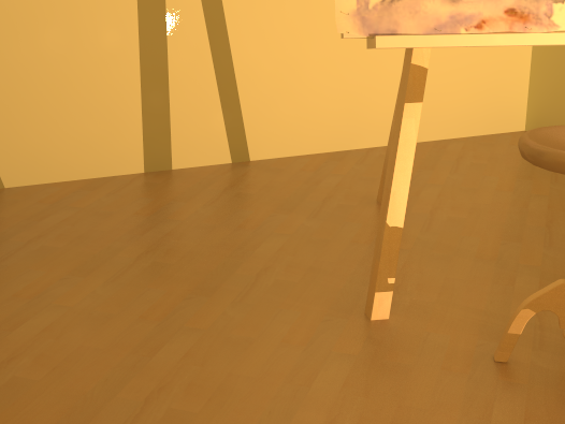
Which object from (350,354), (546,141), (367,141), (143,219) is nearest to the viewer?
(546,141)

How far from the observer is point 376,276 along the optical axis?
256 centimetres

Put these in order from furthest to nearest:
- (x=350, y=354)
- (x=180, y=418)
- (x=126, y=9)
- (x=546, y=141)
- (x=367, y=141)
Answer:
1. (x=367, y=141)
2. (x=126, y=9)
3. (x=350, y=354)
4. (x=546, y=141)
5. (x=180, y=418)

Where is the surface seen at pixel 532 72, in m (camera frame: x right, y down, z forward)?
(1.20, -0.68, 4.70)

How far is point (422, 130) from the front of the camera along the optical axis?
14.8 feet

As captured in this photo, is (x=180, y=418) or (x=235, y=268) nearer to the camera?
(x=180, y=418)

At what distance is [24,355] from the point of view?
7.48 ft

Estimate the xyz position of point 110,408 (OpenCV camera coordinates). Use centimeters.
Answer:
(-37, 42, 207)

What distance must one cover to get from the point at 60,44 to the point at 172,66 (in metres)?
0.48

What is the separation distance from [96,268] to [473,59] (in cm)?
240

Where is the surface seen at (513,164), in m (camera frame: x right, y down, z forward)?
(0.98, -0.20, 4.15)

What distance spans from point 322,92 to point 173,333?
1983mm

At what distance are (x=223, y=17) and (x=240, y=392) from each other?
2076 mm

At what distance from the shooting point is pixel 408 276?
9.43 feet

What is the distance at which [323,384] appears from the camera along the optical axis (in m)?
2.21

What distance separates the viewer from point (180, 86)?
384cm

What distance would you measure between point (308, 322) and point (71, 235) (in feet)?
3.21

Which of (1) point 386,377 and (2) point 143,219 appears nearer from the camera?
(1) point 386,377

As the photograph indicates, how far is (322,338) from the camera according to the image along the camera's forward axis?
2.44 meters

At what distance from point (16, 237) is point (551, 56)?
2731mm

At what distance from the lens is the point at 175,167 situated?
12.9ft

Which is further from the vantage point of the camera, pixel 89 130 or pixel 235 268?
pixel 89 130

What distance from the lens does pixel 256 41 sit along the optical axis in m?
3.95
